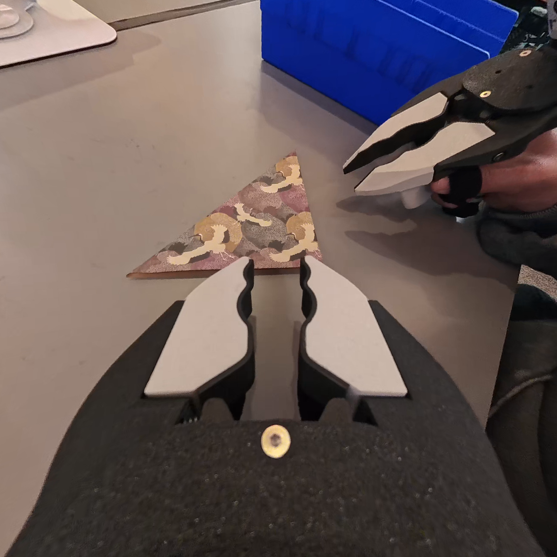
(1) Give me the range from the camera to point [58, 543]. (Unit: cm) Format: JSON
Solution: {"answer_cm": 3.8}
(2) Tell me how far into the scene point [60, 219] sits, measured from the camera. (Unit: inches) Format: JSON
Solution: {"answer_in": 7.3}
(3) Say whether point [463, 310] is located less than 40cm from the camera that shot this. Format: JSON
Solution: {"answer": true}
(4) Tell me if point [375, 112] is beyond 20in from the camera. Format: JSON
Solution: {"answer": false}
